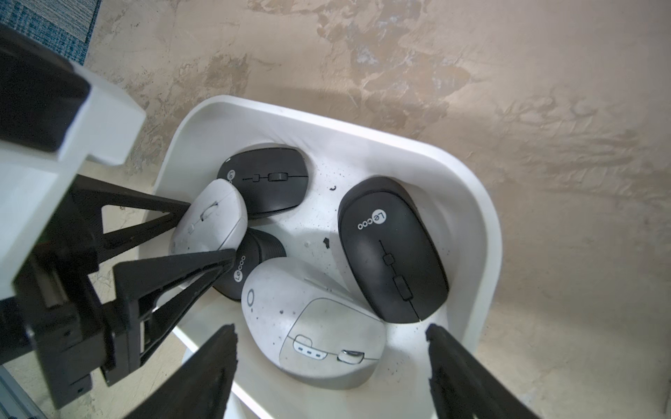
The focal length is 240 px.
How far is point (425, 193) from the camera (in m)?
0.182
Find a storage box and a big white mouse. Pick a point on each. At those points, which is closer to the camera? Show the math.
Storage box: at (486, 235), depth: about 10.9 cm
Big white mouse: at (289, 300), depth: about 15.1 cm
Depths: 10.9 < 15.1
Closer: storage box
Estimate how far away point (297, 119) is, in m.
0.157
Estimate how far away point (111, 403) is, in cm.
28.1
